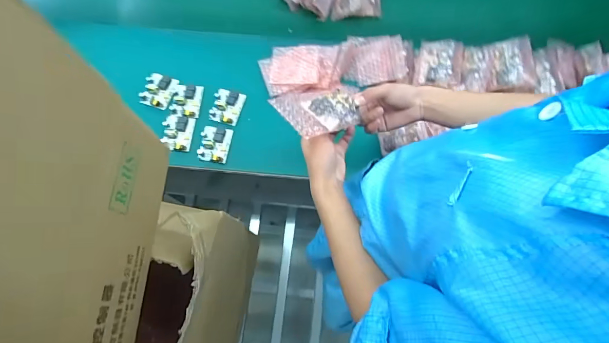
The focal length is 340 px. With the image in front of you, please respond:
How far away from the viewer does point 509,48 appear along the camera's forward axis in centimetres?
73.8

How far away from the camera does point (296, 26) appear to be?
87.3 cm

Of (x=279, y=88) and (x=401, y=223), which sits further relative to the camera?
(x=279, y=88)

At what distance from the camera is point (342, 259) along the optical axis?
46.5 centimetres

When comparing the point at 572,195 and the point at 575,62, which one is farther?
the point at 575,62

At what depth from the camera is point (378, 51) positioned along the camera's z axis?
0.81m

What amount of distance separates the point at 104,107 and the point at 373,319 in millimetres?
377

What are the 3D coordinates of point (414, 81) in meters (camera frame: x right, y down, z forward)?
(0.247, -0.202, 0.768)

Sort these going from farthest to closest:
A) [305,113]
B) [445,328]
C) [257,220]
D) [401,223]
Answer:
1. [257,220]
2. [305,113]
3. [401,223]
4. [445,328]

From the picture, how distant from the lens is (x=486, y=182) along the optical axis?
0.25 meters

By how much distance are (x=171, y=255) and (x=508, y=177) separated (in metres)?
0.47

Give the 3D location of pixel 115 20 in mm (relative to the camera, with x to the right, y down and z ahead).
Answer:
(-480, -383, 870)

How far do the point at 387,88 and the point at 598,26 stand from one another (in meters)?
0.84

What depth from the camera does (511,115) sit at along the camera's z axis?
37.8 cm

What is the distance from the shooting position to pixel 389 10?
2.968 ft

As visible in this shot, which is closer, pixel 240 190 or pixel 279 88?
pixel 279 88

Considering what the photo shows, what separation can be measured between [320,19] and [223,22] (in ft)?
0.85

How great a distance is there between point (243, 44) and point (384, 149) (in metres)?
0.47

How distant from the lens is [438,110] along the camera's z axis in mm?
543

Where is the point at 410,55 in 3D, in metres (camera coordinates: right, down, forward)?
(0.246, -0.268, 0.792)

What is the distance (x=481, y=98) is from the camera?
1.715 ft

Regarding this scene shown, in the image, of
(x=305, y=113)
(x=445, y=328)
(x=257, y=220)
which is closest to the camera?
(x=445, y=328)

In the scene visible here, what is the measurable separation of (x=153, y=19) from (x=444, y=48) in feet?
2.50
